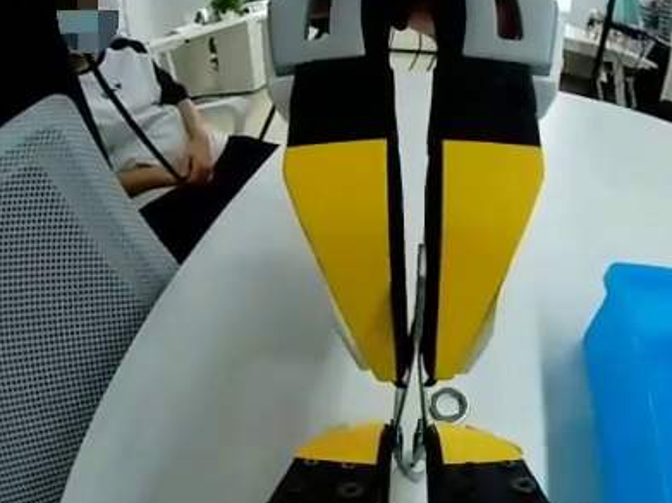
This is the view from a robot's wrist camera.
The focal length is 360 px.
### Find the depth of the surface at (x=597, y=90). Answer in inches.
61.9 in

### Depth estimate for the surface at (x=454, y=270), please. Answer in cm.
6.2 cm

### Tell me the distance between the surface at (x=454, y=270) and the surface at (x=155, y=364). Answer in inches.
7.4 in

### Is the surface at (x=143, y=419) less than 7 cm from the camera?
No

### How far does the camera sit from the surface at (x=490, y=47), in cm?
6.7 cm

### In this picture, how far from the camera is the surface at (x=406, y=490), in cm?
12.6 cm

